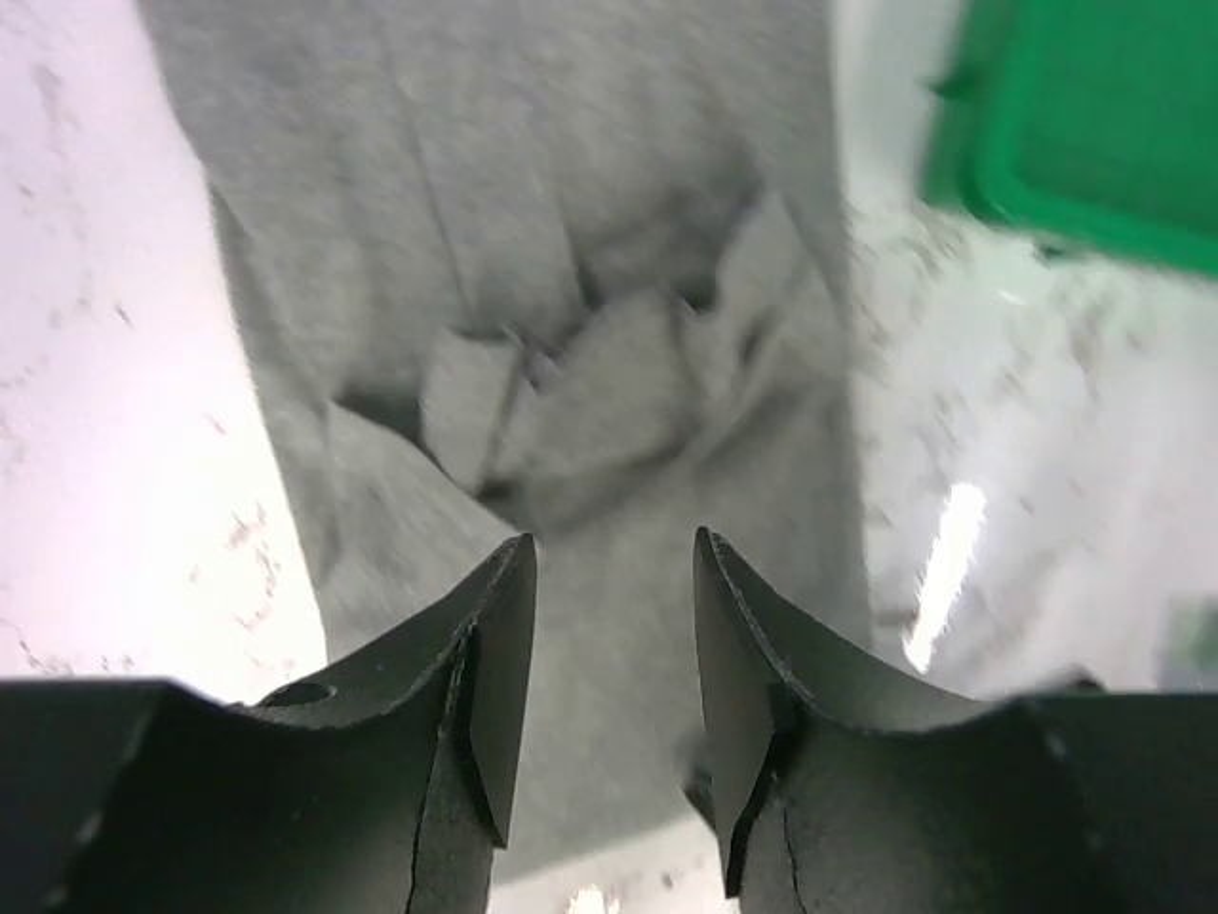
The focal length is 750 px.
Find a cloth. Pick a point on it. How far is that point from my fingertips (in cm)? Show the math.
Where the fingertips would meet: at (610, 553), depth: about 14.9 cm
Cloth: at (530, 237), depth: about 25.4 cm
Forward = object depth - fingertip depth = 25.4 - 14.9 = 10.5 cm
Right of the fingertips: about -2.9 cm
Down from the fingertips: about -9.5 cm
Distance = sqrt(forward^2 + right^2 + down^2) = sqrt(10.5^2 + (-2.9)^2 + (-9.5)^2) = 14.5 cm
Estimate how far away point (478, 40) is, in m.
0.245
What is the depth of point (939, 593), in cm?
30.7
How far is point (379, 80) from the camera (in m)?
0.244
